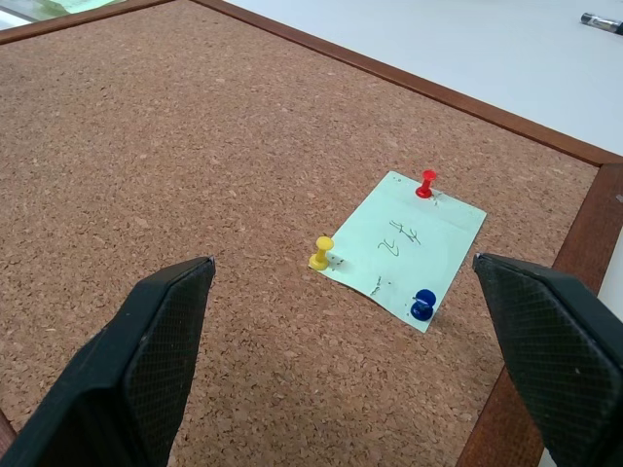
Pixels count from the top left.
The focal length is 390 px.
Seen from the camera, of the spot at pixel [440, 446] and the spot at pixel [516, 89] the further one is the spot at pixel [516, 89].
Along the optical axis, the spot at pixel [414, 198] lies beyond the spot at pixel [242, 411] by 6.7cm.
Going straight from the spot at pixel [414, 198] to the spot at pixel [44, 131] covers 19.1cm.
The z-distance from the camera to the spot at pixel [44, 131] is 19.7cm.
